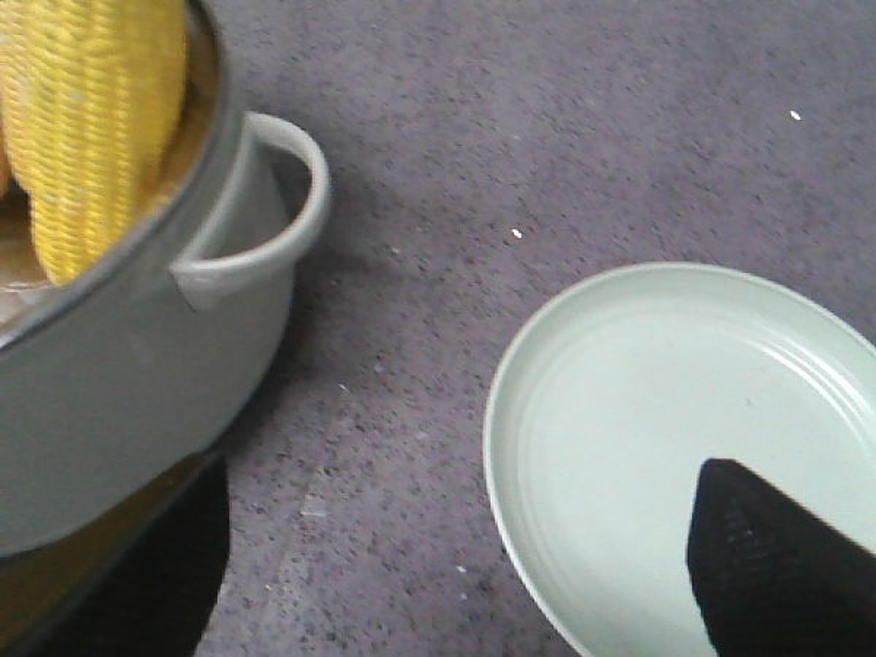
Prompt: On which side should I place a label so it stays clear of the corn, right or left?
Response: right

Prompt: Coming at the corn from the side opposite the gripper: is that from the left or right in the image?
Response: left

